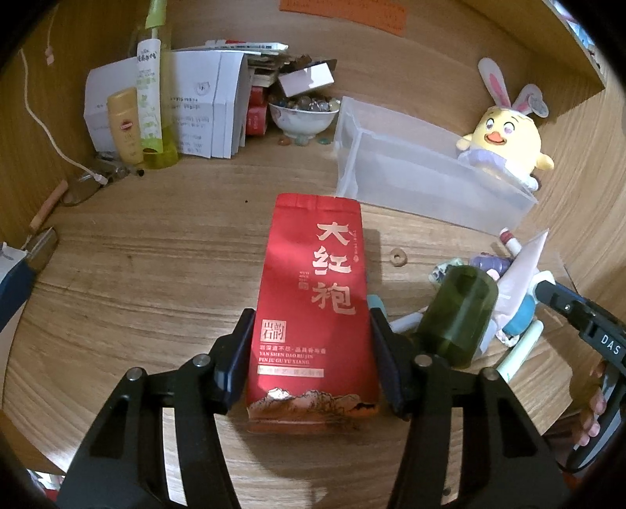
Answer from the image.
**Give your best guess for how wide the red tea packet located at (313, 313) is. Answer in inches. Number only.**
2.1

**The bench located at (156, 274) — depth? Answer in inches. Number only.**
5.6

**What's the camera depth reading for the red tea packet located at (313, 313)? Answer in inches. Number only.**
4.2

